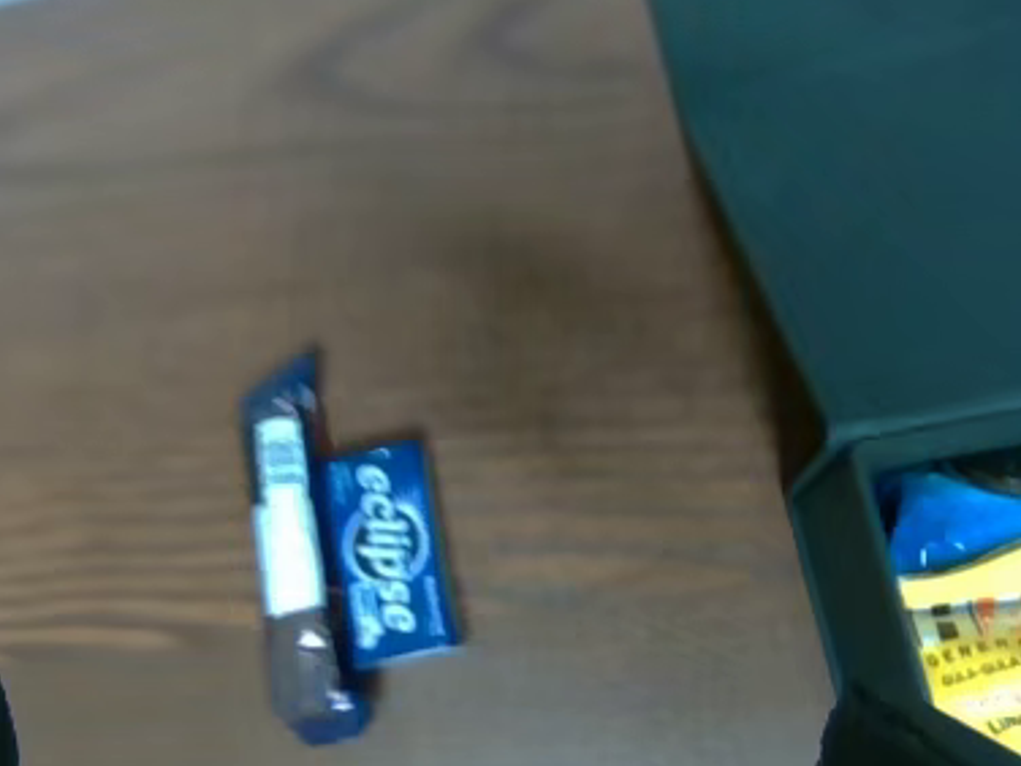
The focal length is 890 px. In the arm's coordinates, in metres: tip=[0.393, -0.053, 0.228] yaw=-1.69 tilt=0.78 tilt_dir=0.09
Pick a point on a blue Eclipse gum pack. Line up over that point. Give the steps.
Blue Eclipse gum pack: at (386, 539)
Spot straight below the gripper: (536, 695)
Gap right in the image ≈ -0.051 m
Gap up in the image ≈ 0.054 m
Image right, in the arm's axes = (cos(yaw), sin(yaw)) = (cos(-1.69), sin(-1.69)) = (-0.119, -0.993)
Image up, in the arm's axes = (-sin(yaw), cos(yaw)) = (0.993, -0.119)
Move = gap right * image right + gap up * image up = -0.051 * (-0.119, -0.993) + 0.054 * (0.993, -0.119) = (0.060, 0.044) m
Target = tip + move = (0.393, -0.053) + (0.060, 0.044) = (0.453, -0.009) m
Length of the move = sqrt(0.060^2 + 0.044^2) = 0.074 m
Lined up already (within 0.02 m)? 0.074 >= 0.02, so no
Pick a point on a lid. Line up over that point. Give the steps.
Lid: at (973, 90)
Spot straight below the gripper: (536, 695)
Gap right in the image ≈ 0.171 m
Gap up in the image ≈ 0.217 m
Image right, in the arm's axes = (cos(yaw), sin(yaw)) = (cos(-1.69), sin(-1.69)) = (-0.119, -0.993)
Image up, in the arm's axes = (-sin(yaw), cos(yaw)) = (0.993, -0.119)
Move = gap right * image right + gap up * image up = 0.171 * (-0.119, -0.993) + 0.217 * (0.993, -0.119) = (0.195, -0.196) m
Target = tip + move = (0.393, -0.053) + (0.195, -0.196) = (0.588, -0.249) m
Length of the move = sqrt(0.195^2 + (-0.196)^2) = 0.276 m
Lined up already (within 0.02 m)? 0.276 >= 0.02, so no
